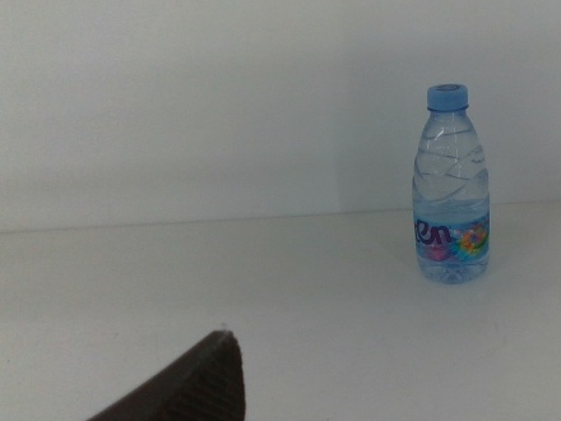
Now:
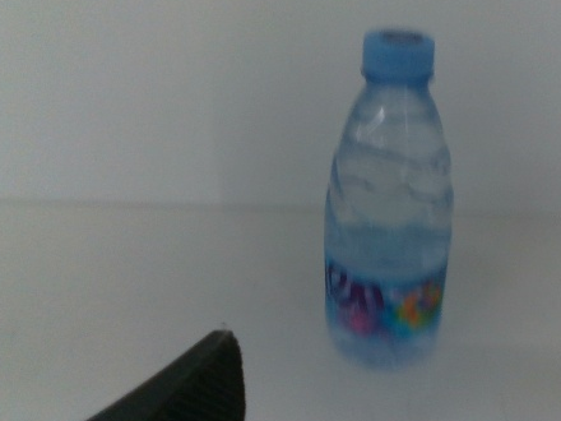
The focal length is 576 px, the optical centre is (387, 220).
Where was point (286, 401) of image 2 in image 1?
[398, 303]
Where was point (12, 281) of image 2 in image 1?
[227, 258]
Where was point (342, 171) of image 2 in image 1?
[421, 165]
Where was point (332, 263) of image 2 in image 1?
[418, 220]
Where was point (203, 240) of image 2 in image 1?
[334, 231]
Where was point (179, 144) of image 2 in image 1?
[314, 172]
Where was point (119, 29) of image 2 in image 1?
[278, 103]
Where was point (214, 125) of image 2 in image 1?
[336, 157]
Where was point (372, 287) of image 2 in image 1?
[443, 228]
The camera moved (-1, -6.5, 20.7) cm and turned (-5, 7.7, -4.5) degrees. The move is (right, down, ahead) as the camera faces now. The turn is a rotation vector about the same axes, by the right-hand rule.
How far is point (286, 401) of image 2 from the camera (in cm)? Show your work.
Same point in image 1: (398, 303)
Lens distortion: small
Corrected for the turn = (398, 303) rotated by (5, -7.7, 4.5) degrees = (316, 250)
Disparity in y = 250 - 401 = -151 px
Pixels from centre = 250 - 220 = 30 px
Depth = (focal length * move down - pixels from centre * move ahead) / disparity = (576 * (-6.5) - 30 * 20.7) / (-151) = (-3744 - 621) / (-151) = -4365 / (-151) = 28.9 cm
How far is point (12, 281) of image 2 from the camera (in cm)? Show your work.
Same point in image 1: (227, 258)
Lens distortion: small
Corrected for the turn = (227, 258) rotated by (5, -7.7, 4.5) degrees = (139, 192)
Disparity in x = 139 - 12 = 127 px
Pixels from centre = 139 - 387 = -248 px
Depth = (focal length * move right - pixels from centre * move ahead) / disparity = (576 * (-1) - (-248) * 20.7) / 127 = (-576 - (-5133.6)) / 127 = 4557.6 / 127 = 35.9 cm
